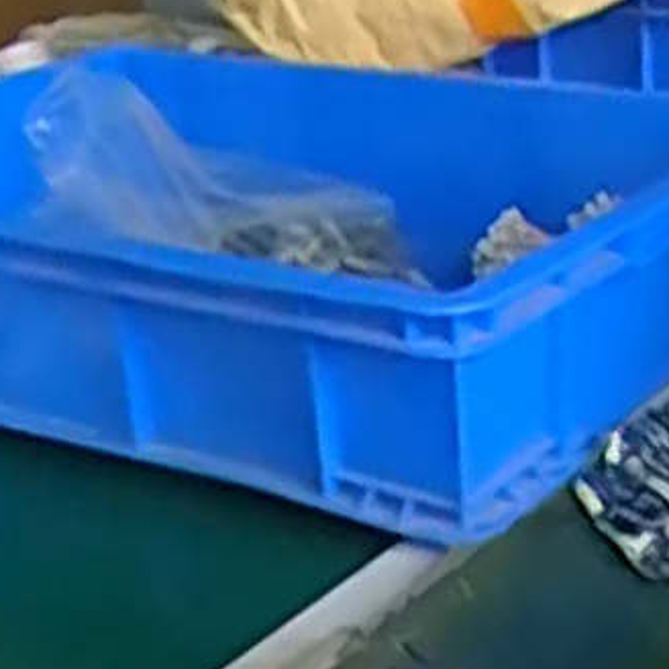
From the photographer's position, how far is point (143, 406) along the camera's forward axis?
791 mm

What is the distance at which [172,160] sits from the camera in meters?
0.992

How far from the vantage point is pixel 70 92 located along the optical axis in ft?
3.431

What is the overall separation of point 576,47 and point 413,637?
3.103 ft

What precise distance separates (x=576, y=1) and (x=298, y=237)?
1.758ft

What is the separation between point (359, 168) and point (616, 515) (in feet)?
1.265

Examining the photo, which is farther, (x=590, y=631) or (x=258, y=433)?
(x=258, y=433)

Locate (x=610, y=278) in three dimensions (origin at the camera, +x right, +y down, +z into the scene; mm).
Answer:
(133, -27, 753)

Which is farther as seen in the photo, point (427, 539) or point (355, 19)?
point (355, 19)

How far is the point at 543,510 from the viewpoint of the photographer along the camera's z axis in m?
0.713

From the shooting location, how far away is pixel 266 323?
708 mm

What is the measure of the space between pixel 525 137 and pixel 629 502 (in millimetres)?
379

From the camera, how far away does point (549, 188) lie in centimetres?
101.1

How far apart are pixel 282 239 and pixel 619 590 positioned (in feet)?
1.207

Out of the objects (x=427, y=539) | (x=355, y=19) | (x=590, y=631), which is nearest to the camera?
(x=590, y=631)

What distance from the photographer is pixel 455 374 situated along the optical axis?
0.657m

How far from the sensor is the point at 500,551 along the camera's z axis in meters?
0.677

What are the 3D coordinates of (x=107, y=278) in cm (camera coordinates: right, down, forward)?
(-11.0, -2.7, 77.3)

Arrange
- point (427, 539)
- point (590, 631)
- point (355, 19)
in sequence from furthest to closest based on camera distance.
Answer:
point (355, 19) > point (427, 539) > point (590, 631)

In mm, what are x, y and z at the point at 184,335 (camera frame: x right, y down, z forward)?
(-70, 1, 749)

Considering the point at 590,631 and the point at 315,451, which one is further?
the point at 315,451

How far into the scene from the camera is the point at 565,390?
29.40 inches

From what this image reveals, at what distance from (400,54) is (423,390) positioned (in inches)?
29.57
